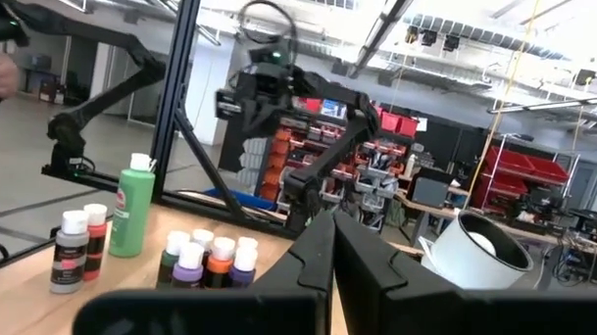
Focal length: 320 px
Operator: What distance is there between the surface at [378, 188] and the surface at [244, 163]? A rough figure will do. Answer in a sentence.
Robot: The estimated distance from the surface at [244, 163] to the surface at [378, 188] is 126 centimeters.
Operator: How far is it from the surface at [329, 66] over to the surface at [420, 54]? A rough figure will do. Answer in a sentence.
Robot: The real-world distance between the surface at [329, 66] and the surface at [420, 54] is approximately 119 centimeters.
Operator: Has the surface at [389, 70] got more than 200 centimeters of space between it and the camera? Answer yes or no.
Robot: Yes.
Operator: Given 600 centimeters, is the surface at [355, 195] nearer the camera than that? Answer yes or no.
Robot: Yes.
Operator: farther from camera: the surface at [244, 163] or the surface at [329, 66]? Answer in a sentence.
Robot: As for the surface at [244, 163] and the surface at [329, 66], the farther away is the surface at [329, 66].
Operator: For this image, is the surface at [378, 188] less than 130 centimeters away from the camera? Answer yes or no.
Robot: No.
Operator: Please tell me the depth of the surface at [536, 170] as seen from the camera. A rough figure will do. Answer in a sentence.
Robot: The camera sees the surface at [536, 170] at a depth of 356 centimeters.
